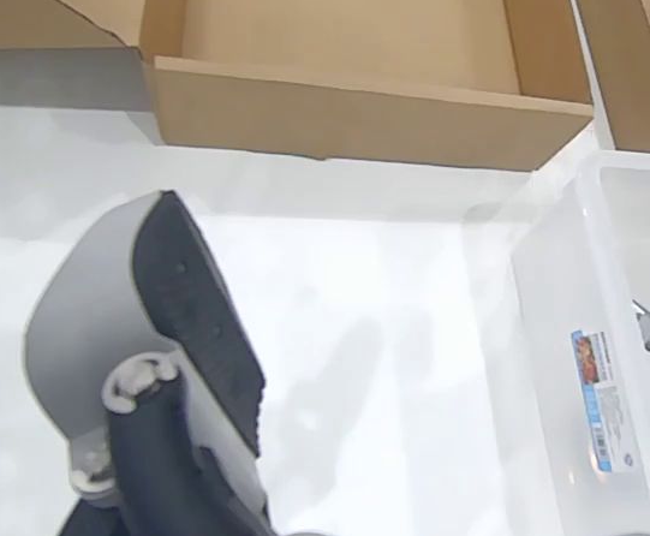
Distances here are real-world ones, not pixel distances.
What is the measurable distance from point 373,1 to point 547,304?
21.8 centimetres

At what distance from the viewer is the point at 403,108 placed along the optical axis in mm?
263

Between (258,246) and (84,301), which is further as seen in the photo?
(258,246)

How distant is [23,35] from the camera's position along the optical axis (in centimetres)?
23.2

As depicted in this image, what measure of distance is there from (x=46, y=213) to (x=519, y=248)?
0.234 meters

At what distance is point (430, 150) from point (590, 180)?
0.093 metres

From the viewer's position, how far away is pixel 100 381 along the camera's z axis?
91 millimetres

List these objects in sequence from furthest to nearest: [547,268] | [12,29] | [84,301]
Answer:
[547,268] → [12,29] → [84,301]

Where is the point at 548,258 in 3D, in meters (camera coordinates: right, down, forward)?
(0.112, -0.004, 0.278)

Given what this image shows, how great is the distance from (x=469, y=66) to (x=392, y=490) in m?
0.250

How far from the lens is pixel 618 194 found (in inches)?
10.48

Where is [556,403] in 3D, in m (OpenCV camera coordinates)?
(0.112, 0.067, 0.272)

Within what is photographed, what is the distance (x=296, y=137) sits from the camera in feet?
0.954

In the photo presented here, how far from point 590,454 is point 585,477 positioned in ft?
0.044

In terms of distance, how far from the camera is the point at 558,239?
266 millimetres

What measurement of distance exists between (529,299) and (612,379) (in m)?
0.087

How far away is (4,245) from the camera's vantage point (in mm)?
276

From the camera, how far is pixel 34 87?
0.985 feet

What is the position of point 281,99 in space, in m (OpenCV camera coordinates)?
(-0.019, -0.074, 0.257)

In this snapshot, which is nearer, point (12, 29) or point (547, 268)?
point (12, 29)

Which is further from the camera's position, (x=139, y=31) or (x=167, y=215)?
(x=139, y=31)

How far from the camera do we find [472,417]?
285 mm

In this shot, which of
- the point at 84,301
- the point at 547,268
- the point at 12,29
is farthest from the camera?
the point at 547,268
